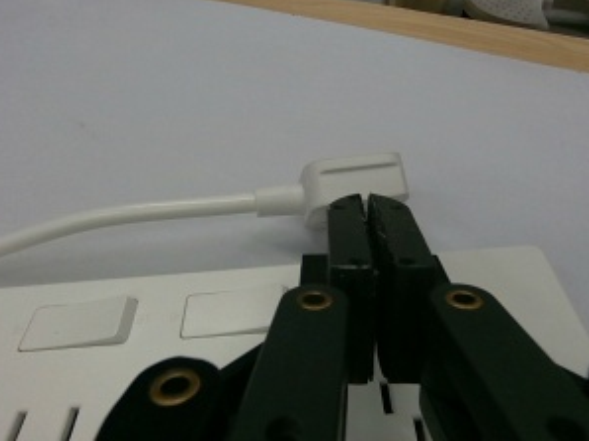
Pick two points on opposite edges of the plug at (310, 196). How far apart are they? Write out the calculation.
Real size ≈ 5.2 cm
Endpoints: (258, 213), (401, 168)
Apparent size = √((401 - 258)² + (213 - 168)²) = 150 px
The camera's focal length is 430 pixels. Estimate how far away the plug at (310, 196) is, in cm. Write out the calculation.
Depth = focal length · real size / apparent size = 430 · 5.2 / 150 = 14.9 cm
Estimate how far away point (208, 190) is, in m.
0.19
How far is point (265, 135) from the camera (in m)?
0.22
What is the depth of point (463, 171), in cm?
19.5
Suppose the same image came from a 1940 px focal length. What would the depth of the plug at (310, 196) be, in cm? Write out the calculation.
Depth = focal length · real size / apparent size = 1940 · 5.2 / 150 = 67.3 cm
